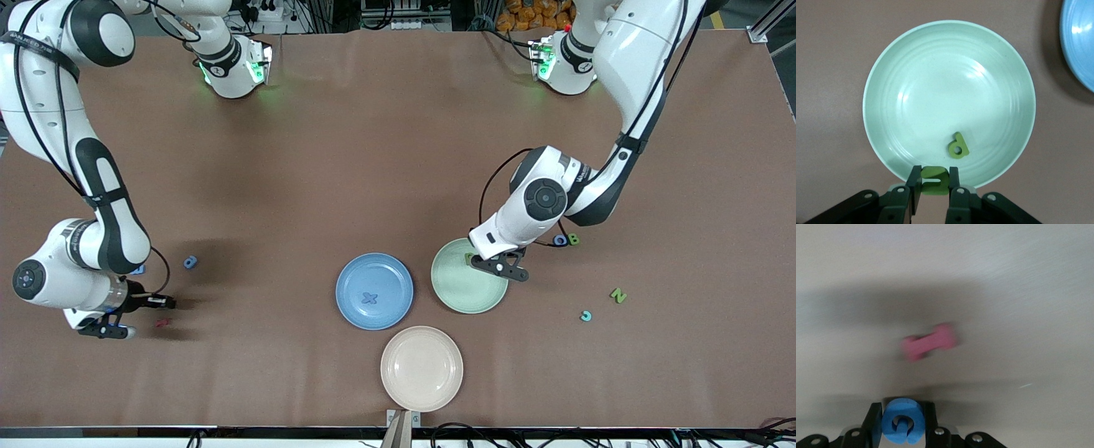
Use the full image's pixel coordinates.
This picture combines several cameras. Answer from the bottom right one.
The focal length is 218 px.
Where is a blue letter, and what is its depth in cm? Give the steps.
Pixel: (901, 425)
Edges: (903, 398), (903, 443)
Span in pixels = 443 - 398 = 45 px
True span ≈ 3.2 cm
Distance = focal length × true span / span in pixels = 218 × 3.2 / 45 = 15.5 cm
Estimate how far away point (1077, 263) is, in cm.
13.0
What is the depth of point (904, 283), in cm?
14.3
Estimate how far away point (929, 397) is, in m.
0.15
